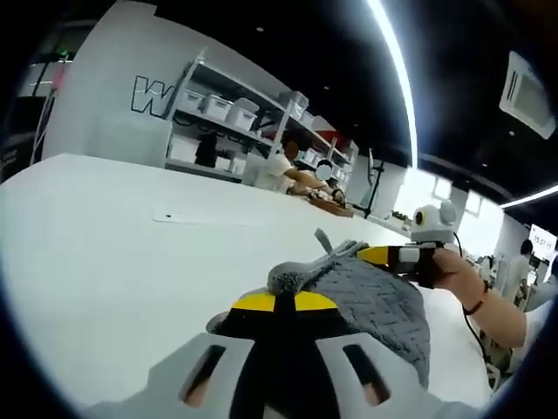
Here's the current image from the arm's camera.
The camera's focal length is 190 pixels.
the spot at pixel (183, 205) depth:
392 millimetres
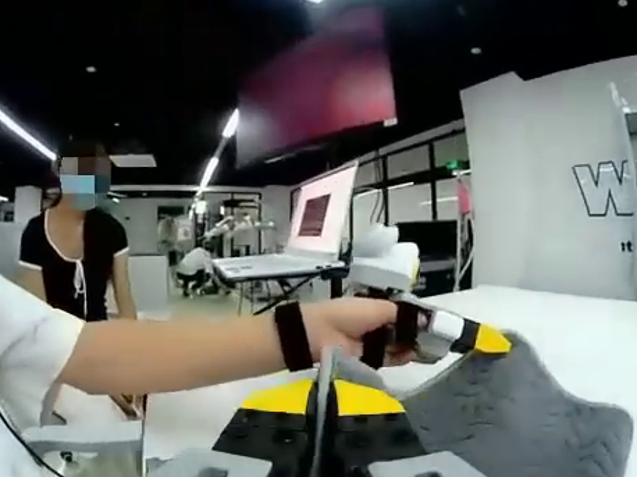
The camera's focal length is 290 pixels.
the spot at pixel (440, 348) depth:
250 millimetres
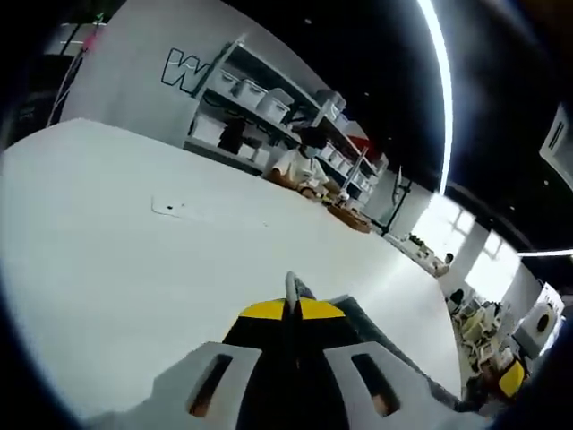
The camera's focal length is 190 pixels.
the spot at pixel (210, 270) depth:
214 millimetres
